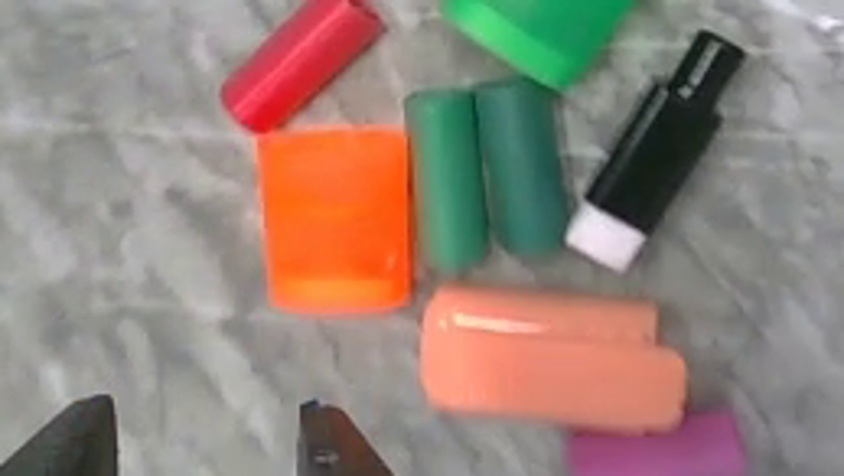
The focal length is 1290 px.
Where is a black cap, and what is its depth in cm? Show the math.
Location: (663, 128)
Edges: (592, 258), (723, 40)
Size in pixels = √((723 - 592)² + (258 - 40)²) = 254 px
True size ≈ 4.1 cm
Distance from the camera = focal length × true size / size in pixels = 1290 × 4.1 / 254 = 20.8 cm
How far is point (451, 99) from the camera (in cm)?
22.1
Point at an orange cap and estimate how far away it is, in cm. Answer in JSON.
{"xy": [337, 220], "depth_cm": 22.8}
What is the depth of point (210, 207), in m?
0.247
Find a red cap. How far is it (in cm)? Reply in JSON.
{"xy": [301, 53], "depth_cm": 22.4}
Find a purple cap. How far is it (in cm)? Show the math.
Location: (650, 448)
Edges: (569, 462), (741, 441)
Size in pixels = √((741 - 569)² + (462 - 441)²) = 173 px
True size ≈ 2.9 cm
Distance from the camera = focal length × true size / size in pixels = 1290 × 2.9 / 173 = 21.6 cm
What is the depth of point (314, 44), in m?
0.223
